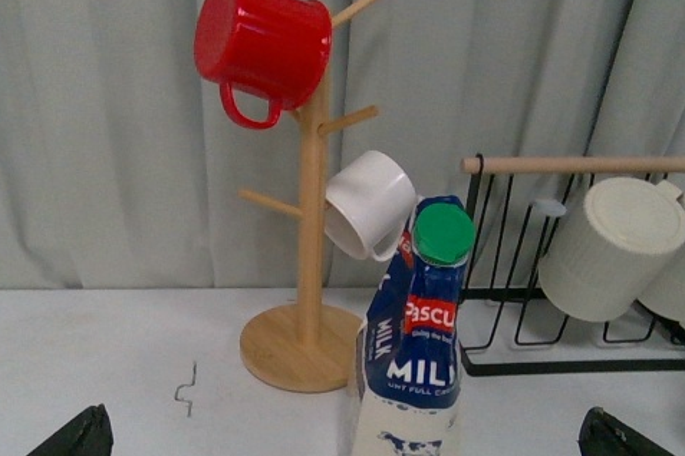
**How far is the cup at pixel [262, 39] in front of your fingers, counting only the gripper's forward direction?**
About 12.1 inches

**By how much, and which way, is the cup at pixel [262, 39] off to the side of the gripper?**
0.8 inches left

**In the image seen by the wrist camera, must the arm shift upward or downward to aim at the cup at pixel [262, 39]?**
Up

